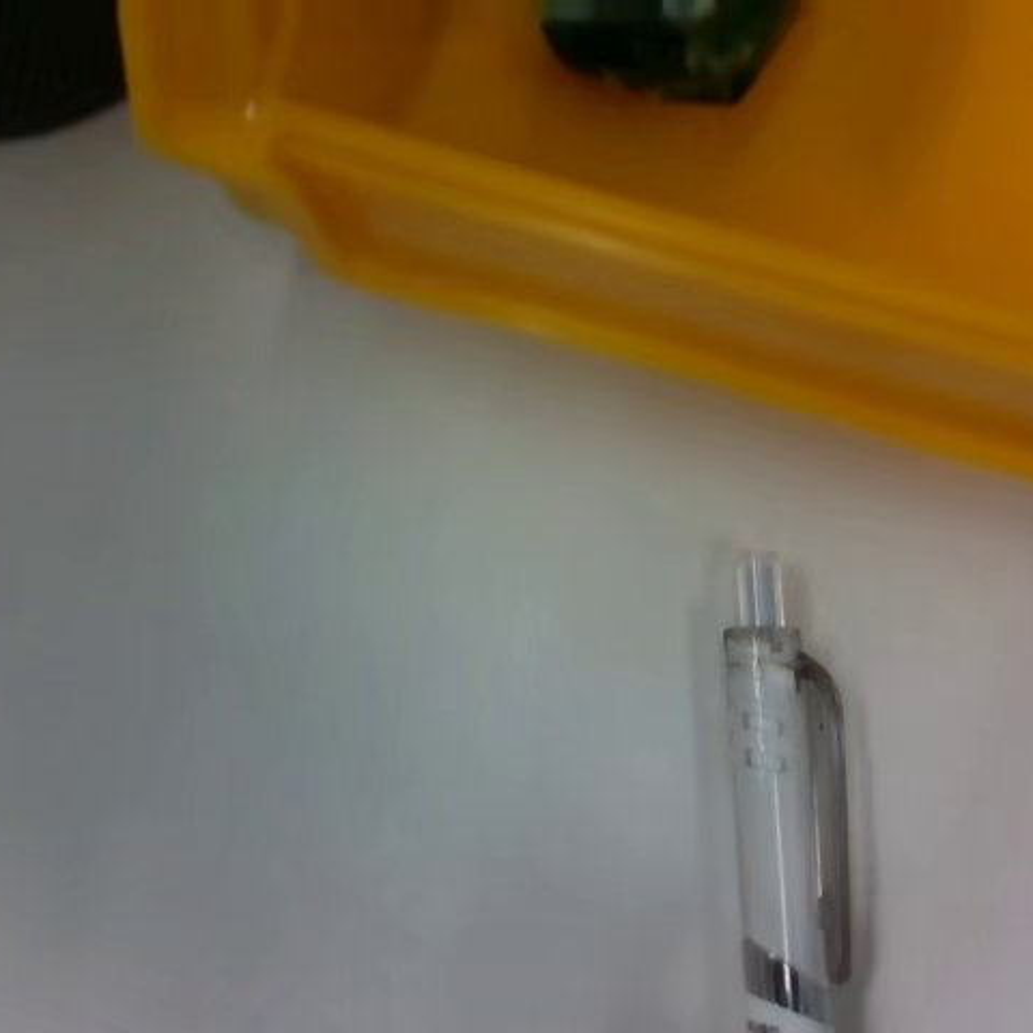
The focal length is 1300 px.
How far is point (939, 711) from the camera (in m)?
0.19
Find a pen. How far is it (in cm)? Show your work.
Position in the image: (784, 698)
Endpoints: (735, 796), (844, 789)
Span in the image = √((844 - 735)² + (796 - 789)²) = 109 px
Real span ≈ 1.6 cm
Distance from the camera = focal length × real span / span in the image = 1300 × 1.6 / 109 = 19.1 cm
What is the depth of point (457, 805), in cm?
19.5
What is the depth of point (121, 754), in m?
0.20
